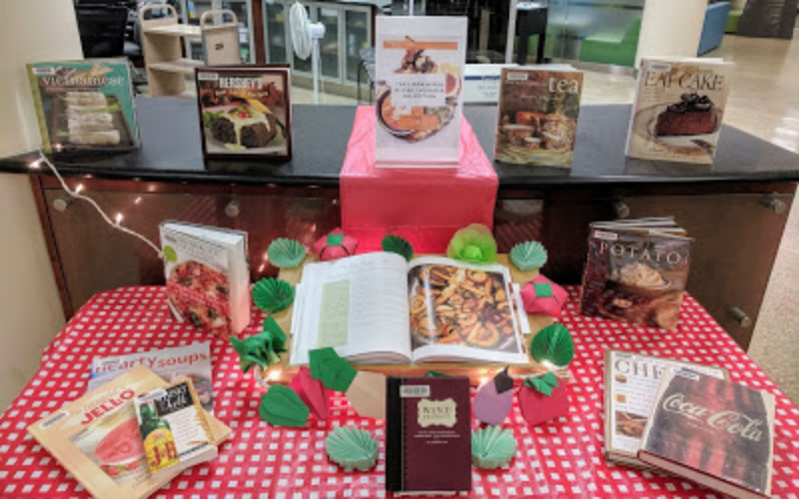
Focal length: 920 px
I'm curious how long the open cookbook seen at 405,310 is. (Unit: meters) Digits only.
0.45
how wide is the pizza cookbook seen at 207,276, more than 0.13 metres? Answer yes or no.
yes
The cookbook titled eat cake seen at 678,109 width? (Unit: meters) Digits only.
0.21
How far is it from the open cookbook seen at 405,310 over to the pizza cookbook seen at 207,276? (Unit: meters) Digits only.
0.42
